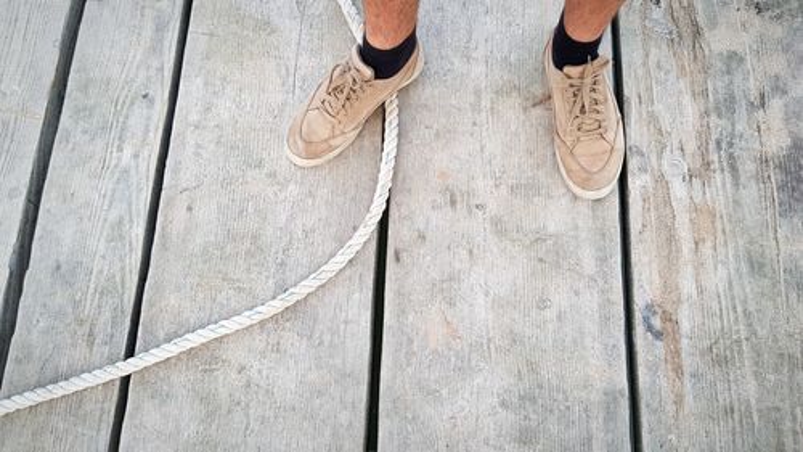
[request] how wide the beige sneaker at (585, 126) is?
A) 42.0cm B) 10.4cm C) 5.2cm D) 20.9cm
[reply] B
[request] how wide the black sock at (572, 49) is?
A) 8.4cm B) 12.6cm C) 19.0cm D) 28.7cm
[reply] A
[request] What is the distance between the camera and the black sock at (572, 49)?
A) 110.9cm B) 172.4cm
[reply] B
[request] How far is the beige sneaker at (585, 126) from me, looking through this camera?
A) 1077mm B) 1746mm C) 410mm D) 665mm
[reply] B
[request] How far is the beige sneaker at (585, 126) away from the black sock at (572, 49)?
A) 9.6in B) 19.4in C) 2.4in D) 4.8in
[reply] D
